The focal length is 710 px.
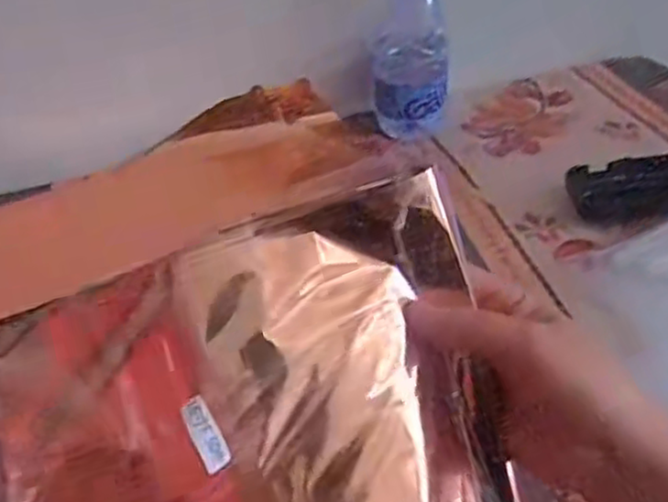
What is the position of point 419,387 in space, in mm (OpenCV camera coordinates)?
(37, 60, 315)

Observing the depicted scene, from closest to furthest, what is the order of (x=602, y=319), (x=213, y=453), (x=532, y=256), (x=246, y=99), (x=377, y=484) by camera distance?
(x=213, y=453) < (x=377, y=484) < (x=602, y=319) < (x=532, y=256) < (x=246, y=99)

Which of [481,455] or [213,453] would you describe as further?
[481,455]

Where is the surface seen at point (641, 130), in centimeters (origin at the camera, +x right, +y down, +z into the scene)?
(26.3, -10.3, 60.3)

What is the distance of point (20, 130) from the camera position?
0.747 meters

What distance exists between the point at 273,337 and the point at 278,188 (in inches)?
13.81

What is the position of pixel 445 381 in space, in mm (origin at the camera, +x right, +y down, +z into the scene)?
(50, 59, 323)

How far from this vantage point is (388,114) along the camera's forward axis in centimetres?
64.5

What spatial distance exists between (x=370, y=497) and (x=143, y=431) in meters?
0.103

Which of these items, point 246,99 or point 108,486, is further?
point 246,99

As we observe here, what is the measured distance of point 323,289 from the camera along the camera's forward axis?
0.310 metres

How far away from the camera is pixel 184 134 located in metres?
0.617

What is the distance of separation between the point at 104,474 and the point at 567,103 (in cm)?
51.9

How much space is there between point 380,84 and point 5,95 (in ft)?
1.307

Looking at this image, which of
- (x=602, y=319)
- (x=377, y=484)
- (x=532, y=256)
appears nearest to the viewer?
(x=377, y=484)

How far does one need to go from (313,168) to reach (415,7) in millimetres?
167

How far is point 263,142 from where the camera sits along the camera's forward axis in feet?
2.101

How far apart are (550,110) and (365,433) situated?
1.481ft

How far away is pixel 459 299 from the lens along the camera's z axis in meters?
0.320

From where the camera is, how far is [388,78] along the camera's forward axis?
630 mm

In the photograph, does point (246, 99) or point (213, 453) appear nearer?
point (213, 453)

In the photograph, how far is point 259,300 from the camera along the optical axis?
0.305 m

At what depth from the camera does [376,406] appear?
0.310 metres
